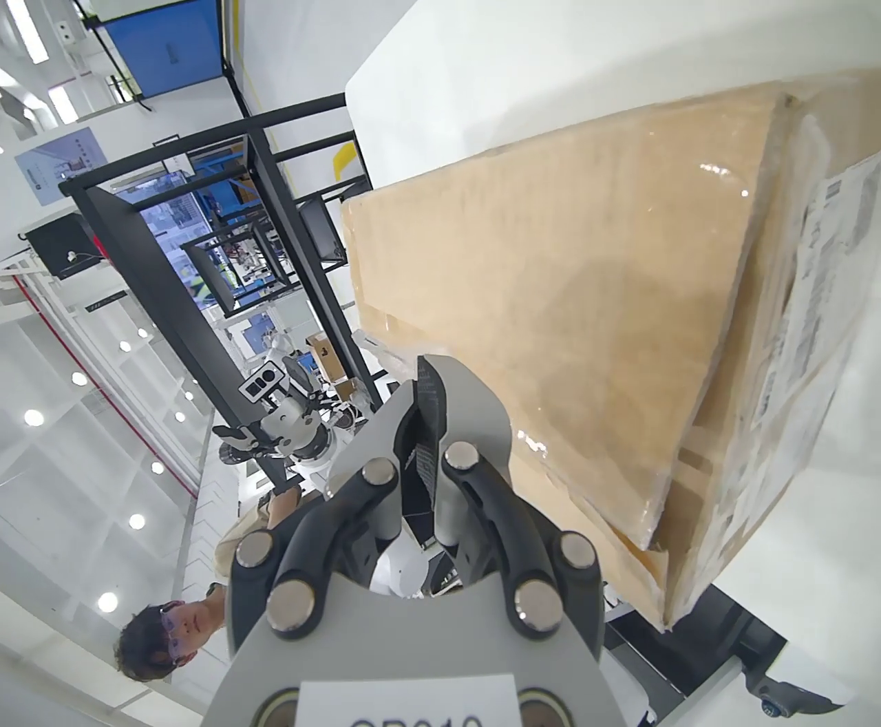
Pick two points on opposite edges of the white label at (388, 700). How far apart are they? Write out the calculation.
True size ≈ 3.2 cm
Edges: (299, 700), (517, 700)
Size in pixels = 517 − 299 = 218 px
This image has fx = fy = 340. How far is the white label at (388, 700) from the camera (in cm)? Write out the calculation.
Distance from the camera = focal length × true size / size in pixels = 340 × 3.2 / 218 = 5.0 cm
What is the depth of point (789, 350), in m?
0.093
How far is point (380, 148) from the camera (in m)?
0.474
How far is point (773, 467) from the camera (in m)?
0.146
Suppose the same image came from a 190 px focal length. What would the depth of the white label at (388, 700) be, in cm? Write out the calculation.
Distance from the camera = focal length × true size / size in pixels = 190 × 3.2 / 218 = 2.8 cm
